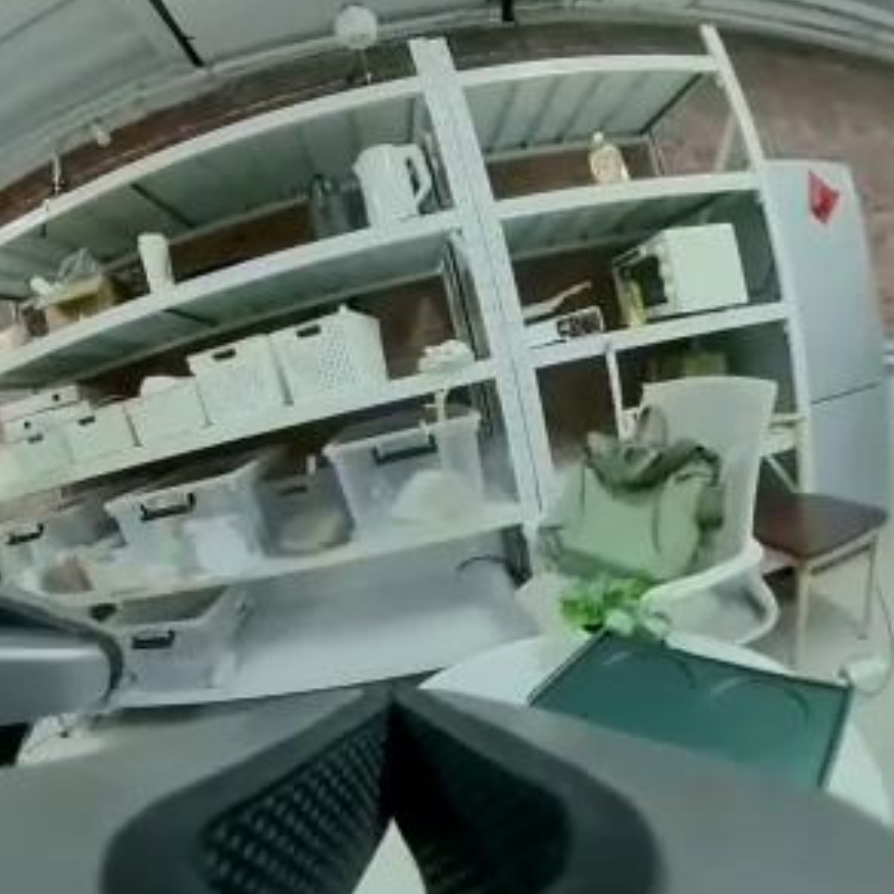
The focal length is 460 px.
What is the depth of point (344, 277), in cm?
152.0
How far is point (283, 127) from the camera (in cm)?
113.8
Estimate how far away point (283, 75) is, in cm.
167.7
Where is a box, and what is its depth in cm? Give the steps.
Position in the image: (408, 469)
Endpoints: (342, 480), (478, 459)
Size in the image = sqrt((478 - 342)^2 + (480 - 459)^2) = 138 px
Actual size ≈ 37.4 cm
Distance = focal length * actual size / size in the image = 460 * 37.4 / 138 = 124.7 cm
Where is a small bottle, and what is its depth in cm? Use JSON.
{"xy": [607, 166], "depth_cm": 119.4}
